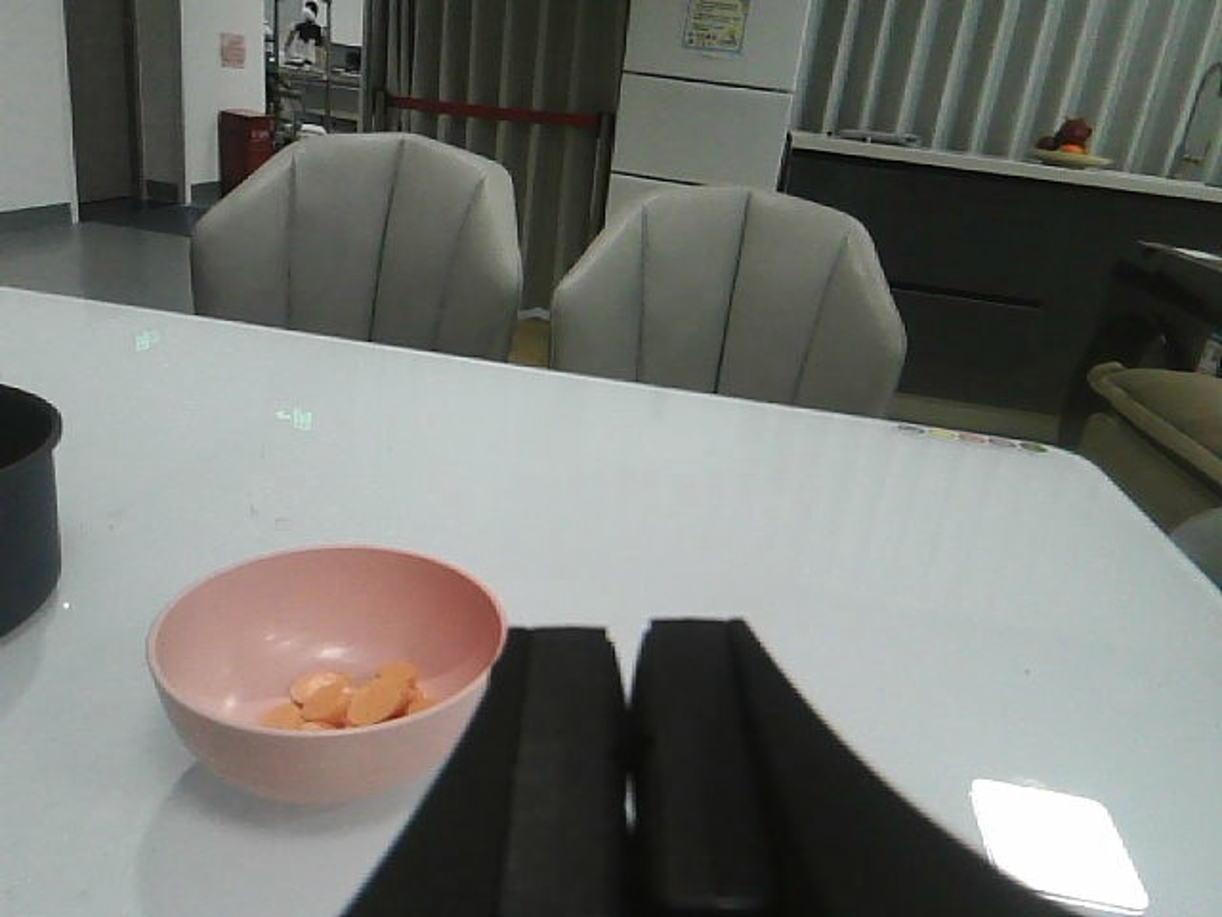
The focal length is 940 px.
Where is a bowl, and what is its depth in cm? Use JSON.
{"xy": [273, 619], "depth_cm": 41.2}
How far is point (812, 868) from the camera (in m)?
0.072
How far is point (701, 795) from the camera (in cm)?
8.7
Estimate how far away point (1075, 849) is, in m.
0.387
